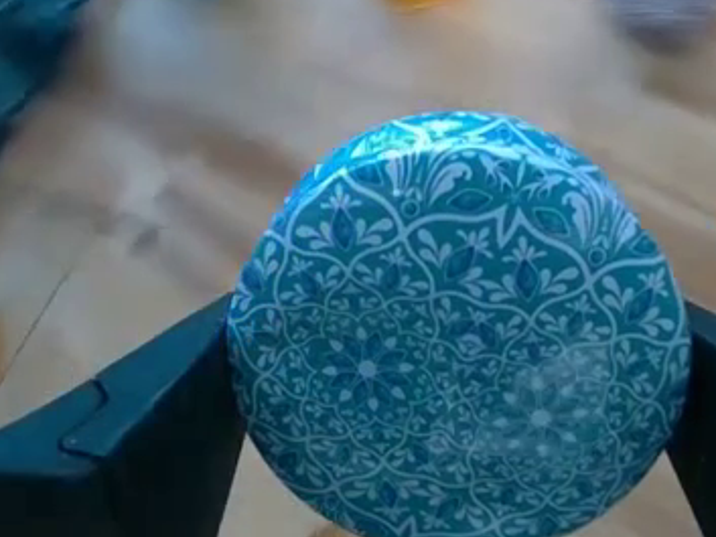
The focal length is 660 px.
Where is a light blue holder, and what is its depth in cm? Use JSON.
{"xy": [457, 333], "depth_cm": 8.2}
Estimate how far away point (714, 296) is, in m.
0.33
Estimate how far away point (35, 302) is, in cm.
56.3
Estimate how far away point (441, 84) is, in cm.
43.4
